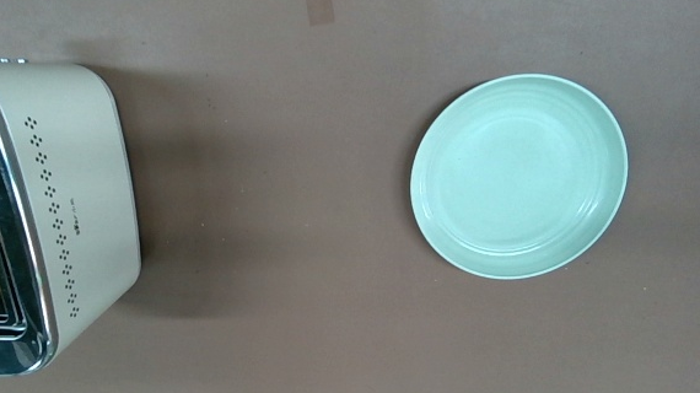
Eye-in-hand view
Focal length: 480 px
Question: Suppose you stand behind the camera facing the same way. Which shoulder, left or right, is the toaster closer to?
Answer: left

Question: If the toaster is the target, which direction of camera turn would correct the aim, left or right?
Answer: left

